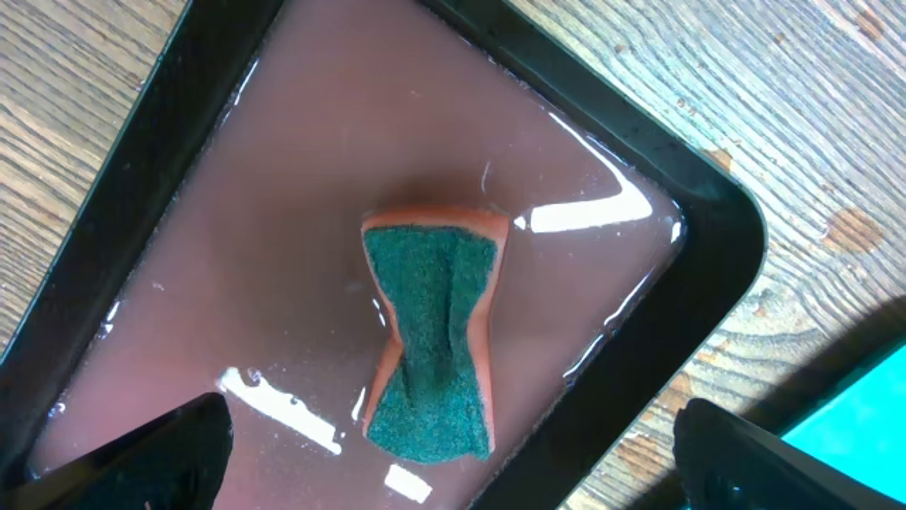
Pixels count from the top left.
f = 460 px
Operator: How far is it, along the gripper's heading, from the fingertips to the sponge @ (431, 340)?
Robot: about 62 mm
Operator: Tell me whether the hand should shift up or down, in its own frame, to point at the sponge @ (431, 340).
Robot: down
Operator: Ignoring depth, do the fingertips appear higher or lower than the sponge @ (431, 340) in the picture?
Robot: lower
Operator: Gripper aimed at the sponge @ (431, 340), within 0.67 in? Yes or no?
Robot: no
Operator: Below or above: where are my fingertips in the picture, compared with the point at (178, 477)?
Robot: above
